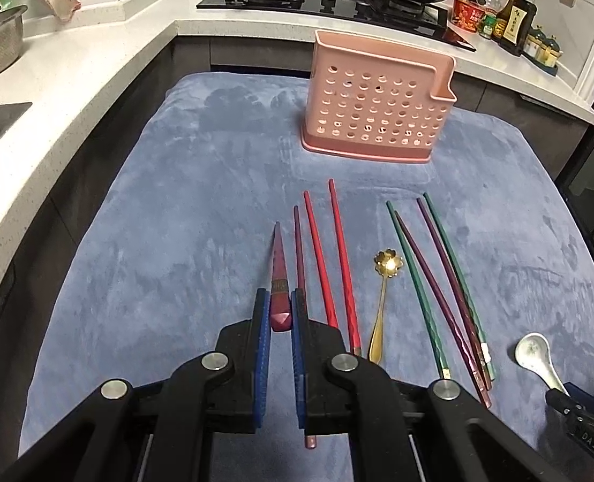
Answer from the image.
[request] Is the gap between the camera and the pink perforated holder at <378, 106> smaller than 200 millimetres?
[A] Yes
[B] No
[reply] B
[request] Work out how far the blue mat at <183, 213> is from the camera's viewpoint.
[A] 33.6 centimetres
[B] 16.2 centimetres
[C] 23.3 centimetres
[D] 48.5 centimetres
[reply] A
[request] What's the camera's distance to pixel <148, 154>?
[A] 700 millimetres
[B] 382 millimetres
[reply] B
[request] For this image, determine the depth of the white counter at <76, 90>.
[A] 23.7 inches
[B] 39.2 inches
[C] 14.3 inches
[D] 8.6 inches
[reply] C
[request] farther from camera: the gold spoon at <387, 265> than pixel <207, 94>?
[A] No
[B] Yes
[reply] A
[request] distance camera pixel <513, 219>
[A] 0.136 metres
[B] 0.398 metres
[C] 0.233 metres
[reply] B
